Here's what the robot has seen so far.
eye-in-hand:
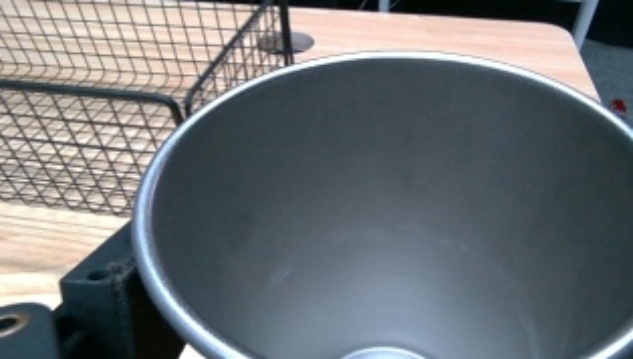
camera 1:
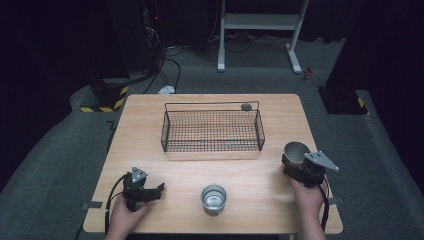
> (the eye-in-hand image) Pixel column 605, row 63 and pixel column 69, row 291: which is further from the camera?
Pixel column 605, row 63
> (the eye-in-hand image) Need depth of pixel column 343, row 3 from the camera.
74.6 inches
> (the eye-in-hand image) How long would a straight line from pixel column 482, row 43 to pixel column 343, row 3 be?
64.7 inches
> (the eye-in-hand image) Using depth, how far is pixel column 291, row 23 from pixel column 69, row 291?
15.7 inches
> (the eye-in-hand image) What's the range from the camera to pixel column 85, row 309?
2.7 inches
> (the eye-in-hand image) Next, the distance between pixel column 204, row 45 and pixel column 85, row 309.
14.1 inches
